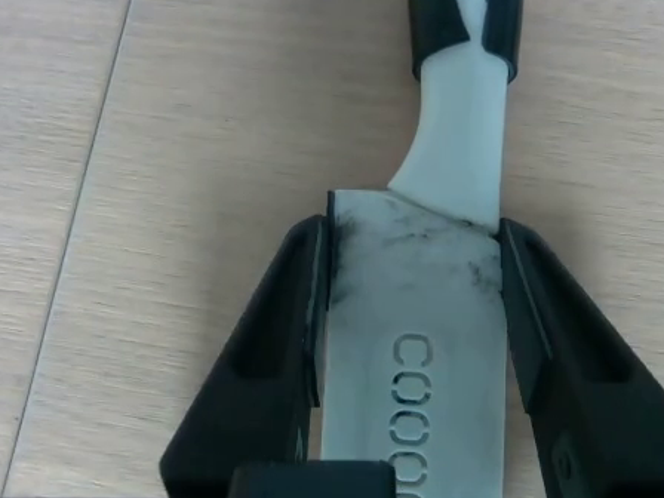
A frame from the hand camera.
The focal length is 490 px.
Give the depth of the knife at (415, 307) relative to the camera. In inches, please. Estimated at 4.7in.
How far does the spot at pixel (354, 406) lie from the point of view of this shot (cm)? It's 11.6cm away.
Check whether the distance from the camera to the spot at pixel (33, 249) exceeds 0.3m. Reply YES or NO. NO
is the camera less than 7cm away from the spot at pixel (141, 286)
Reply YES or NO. NO
